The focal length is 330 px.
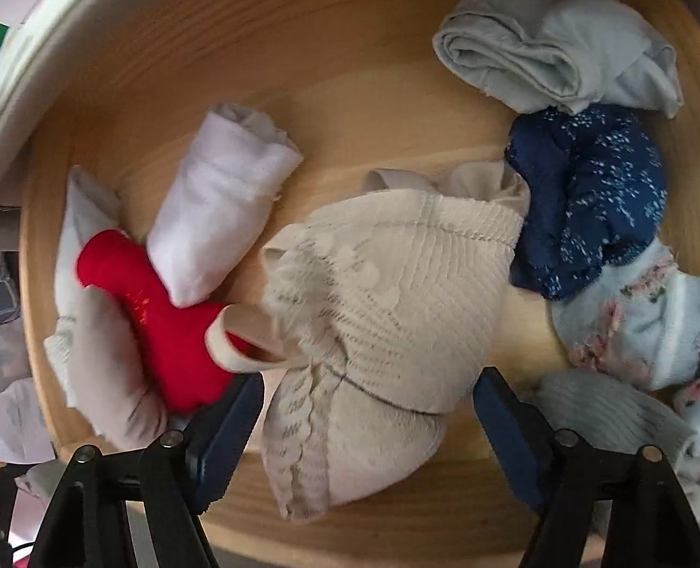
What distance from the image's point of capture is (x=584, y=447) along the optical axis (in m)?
0.059

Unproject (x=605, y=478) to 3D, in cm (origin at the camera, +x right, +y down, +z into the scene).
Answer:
(5.9, 4.6, 5.0)

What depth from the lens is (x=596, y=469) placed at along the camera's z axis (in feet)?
0.170

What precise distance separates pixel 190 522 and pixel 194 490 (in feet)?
0.040

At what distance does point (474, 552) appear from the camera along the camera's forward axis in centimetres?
8.9

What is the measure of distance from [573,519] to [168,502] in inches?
3.16

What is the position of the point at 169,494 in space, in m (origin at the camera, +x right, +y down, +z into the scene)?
(-0.038, 0.044, 0.051)

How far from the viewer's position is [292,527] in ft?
0.390

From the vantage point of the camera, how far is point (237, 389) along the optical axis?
0.294 feet

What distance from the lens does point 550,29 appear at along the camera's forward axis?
87 millimetres

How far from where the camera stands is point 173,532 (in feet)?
0.139

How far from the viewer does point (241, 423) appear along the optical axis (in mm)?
84
